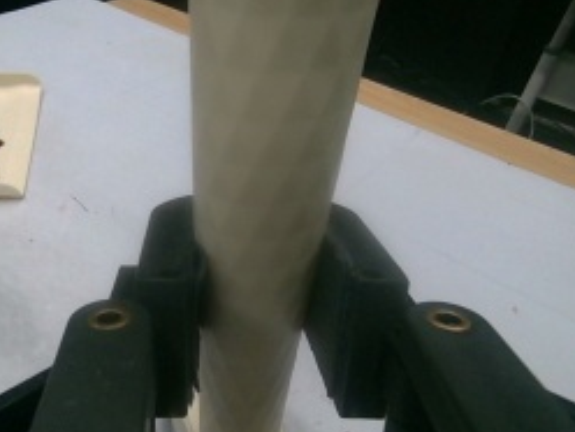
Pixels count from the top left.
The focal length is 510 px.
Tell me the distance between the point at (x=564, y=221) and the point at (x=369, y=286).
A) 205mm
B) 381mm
B
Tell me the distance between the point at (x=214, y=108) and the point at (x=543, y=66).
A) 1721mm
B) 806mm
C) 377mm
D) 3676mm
A
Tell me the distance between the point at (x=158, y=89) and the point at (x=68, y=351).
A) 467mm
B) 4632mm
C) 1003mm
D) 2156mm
A
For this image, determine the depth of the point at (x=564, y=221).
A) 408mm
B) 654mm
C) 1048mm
A
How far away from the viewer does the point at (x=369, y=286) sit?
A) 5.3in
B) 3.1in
B
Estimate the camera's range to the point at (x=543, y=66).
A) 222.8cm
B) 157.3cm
B
